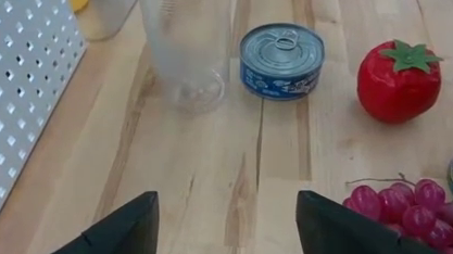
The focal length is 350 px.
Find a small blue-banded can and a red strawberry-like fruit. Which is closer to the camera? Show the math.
Small blue-banded can: pixel (282, 61), depth: about 33.8 cm
Red strawberry-like fruit: pixel (399, 80), depth: about 28.2 cm
Depths: 28.2 < 33.8
Answer: red strawberry-like fruit
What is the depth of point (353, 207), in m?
0.23
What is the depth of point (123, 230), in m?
0.08
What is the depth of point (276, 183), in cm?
29.3
